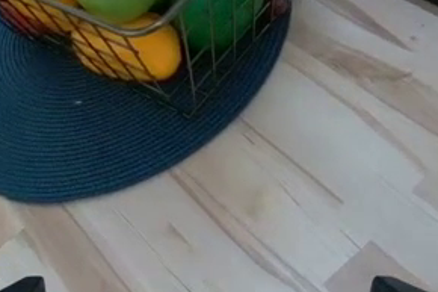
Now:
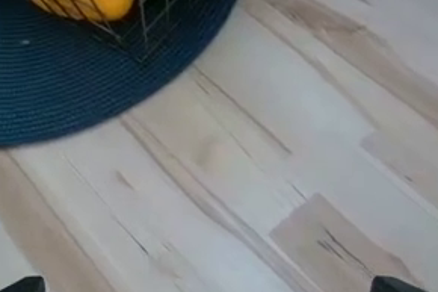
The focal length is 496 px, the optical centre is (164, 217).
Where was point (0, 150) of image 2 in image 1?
[58, 205]
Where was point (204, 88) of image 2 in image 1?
[251, 140]
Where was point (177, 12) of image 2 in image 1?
[222, 68]
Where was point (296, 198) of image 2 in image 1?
[350, 248]
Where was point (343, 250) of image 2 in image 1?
out of view
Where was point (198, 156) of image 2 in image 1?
[249, 207]
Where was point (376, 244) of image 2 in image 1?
out of view
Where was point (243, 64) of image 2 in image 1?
[289, 115]
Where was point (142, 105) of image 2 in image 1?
[192, 158]
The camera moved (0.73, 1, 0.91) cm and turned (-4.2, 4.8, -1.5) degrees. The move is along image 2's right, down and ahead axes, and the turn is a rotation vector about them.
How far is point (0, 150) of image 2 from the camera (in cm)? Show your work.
In image 1: (58, 205)
Lens distortion: small
Without the rotation = (58, 205) rotated by (4.2, -4.8, 1.5) degrees = (14, 164)
Shift in x = 14 - 0 = 14 px
Pixels from centre = 14 - 164 = -150 px
Depth = (focal length * move right - pixels from centre * move ahead) / shift = (496 * 0.73 - (-150) * 0.91) / 14 = (362.08 - (-136.5)) / 14 = 498.58 / 14 = 35.6 cm
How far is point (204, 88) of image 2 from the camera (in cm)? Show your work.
In image 1: (251, 140)
Lens distortion: small
Without the rotation = (251, 140) rotated by (4.2, -4.8, 1.5) degrees = (212, 105)
Shift in y = 105 - 88 = 17 px
Pixels from centre = 105 - 217 = -112 px
Depth = (focal length * move down - pixels from centre * move ahead) / shift = (496 * 1 - (-112) * 0.91) / 17 = (496 - (-101.92)) / 17 = 597.92 / 17 = 35.2 cm
